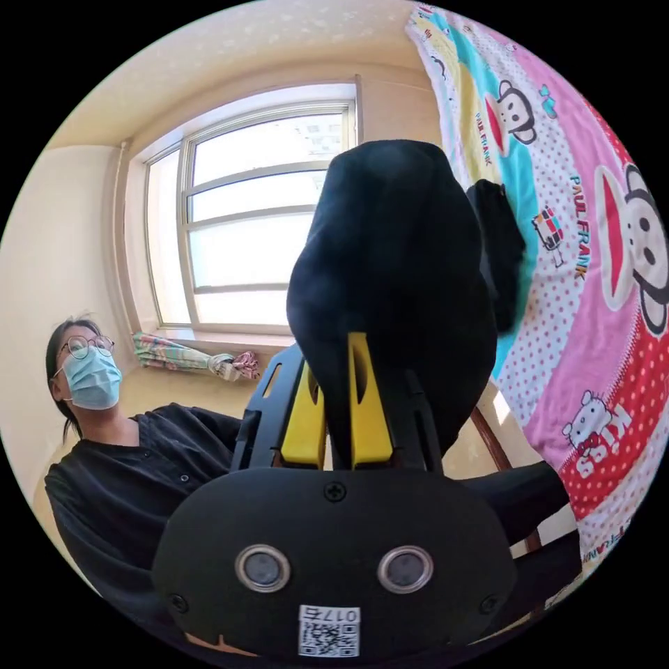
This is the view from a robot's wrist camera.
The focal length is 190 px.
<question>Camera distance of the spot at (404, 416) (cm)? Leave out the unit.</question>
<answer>7.1</answer>
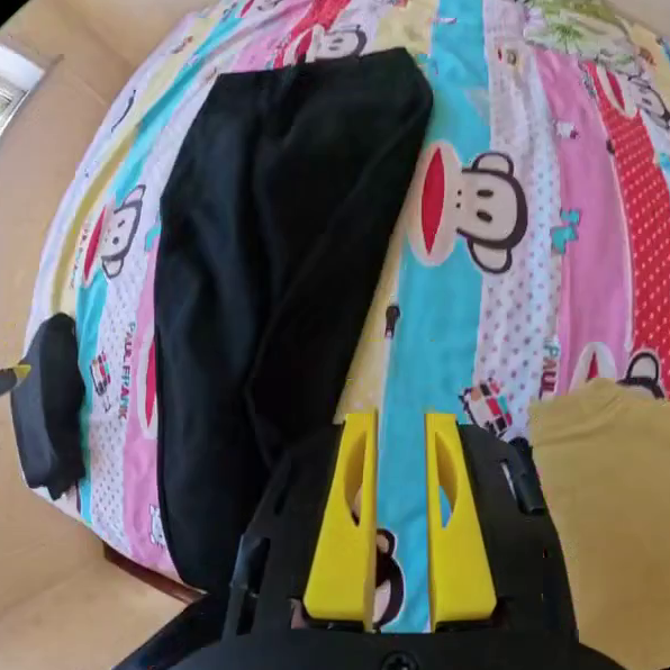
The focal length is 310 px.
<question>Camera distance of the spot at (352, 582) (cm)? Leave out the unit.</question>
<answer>5.2</answer>
